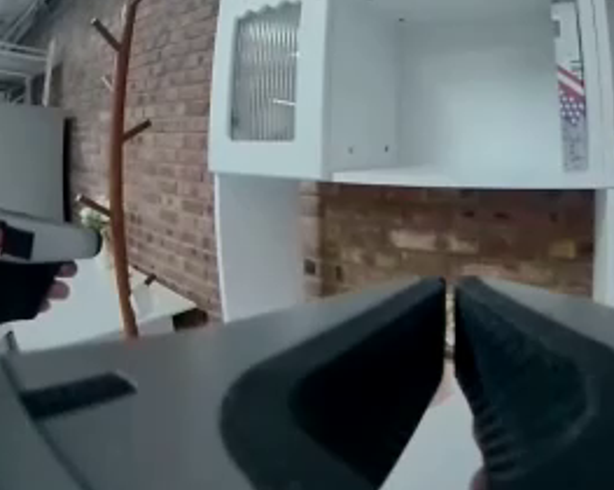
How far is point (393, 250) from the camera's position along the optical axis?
34.43 inches

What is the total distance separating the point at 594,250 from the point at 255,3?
0.837 m

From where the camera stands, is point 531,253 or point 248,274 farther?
point 248,274

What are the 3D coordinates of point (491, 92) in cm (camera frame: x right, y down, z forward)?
(34.0, -27.7, 55.9)

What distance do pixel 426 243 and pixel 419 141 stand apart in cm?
25.3

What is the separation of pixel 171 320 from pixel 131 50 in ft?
4.040

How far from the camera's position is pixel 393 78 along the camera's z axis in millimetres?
656

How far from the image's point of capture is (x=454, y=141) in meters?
0.636

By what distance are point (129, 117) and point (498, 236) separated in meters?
1.675

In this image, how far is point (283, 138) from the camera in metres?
0.599

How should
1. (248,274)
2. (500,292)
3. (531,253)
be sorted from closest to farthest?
(500,292), (531,253), (248,274)

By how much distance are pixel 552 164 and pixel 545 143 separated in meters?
0.042

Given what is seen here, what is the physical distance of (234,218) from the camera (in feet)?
2.623

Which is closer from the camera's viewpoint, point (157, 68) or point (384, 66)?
point (384, 66)

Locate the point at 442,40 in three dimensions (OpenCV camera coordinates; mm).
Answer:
(256, -404, 591)

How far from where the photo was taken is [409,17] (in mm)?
566

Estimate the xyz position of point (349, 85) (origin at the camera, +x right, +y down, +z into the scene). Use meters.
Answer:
(0.059, -0.262, 0.554)

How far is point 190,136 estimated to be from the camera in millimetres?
1334

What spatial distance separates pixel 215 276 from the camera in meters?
1.371

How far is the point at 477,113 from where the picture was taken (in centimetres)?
58.9

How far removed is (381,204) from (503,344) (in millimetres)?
803

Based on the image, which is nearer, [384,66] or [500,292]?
[500,292]

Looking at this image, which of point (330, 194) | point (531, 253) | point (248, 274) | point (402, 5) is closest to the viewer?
point (402, 5)
